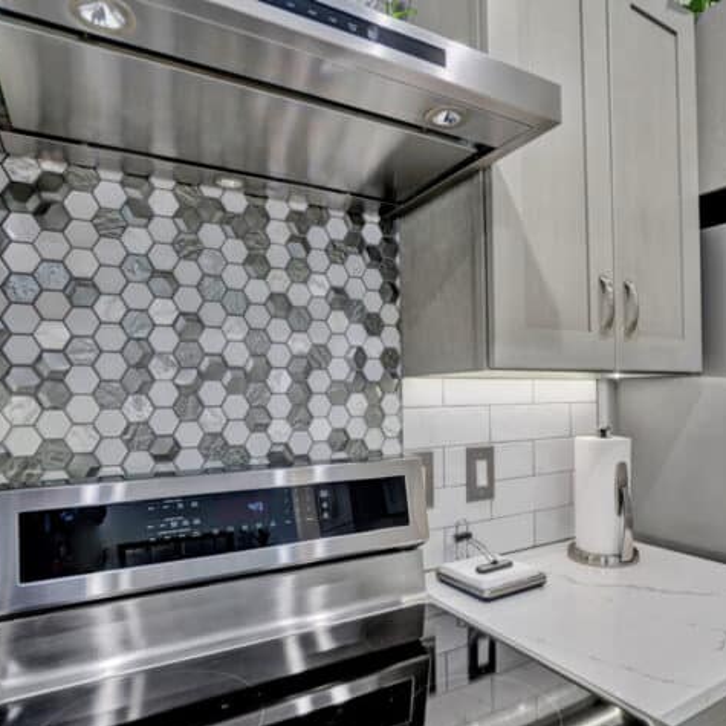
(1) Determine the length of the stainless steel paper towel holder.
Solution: 0.32 m
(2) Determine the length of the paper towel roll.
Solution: 0.27 m
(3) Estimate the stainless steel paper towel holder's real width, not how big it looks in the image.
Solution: 0.15 m
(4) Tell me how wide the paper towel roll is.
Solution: 0.14 m
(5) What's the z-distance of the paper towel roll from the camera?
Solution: 1.50 m
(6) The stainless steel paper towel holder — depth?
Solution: 1.50 m
